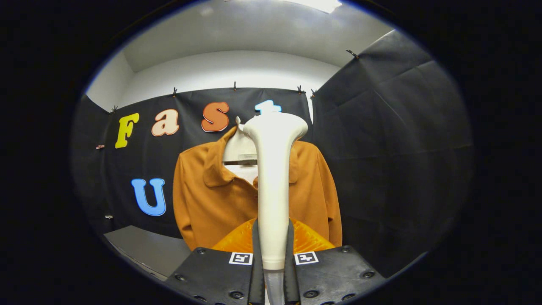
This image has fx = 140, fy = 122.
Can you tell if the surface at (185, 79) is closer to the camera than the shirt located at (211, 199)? Nope.
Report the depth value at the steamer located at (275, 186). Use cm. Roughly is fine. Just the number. 12
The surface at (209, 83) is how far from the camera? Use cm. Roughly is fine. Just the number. 93
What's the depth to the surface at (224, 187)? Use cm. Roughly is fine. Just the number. 30
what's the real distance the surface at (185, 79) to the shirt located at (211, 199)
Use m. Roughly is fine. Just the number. 1.27
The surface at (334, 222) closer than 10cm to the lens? Nope.
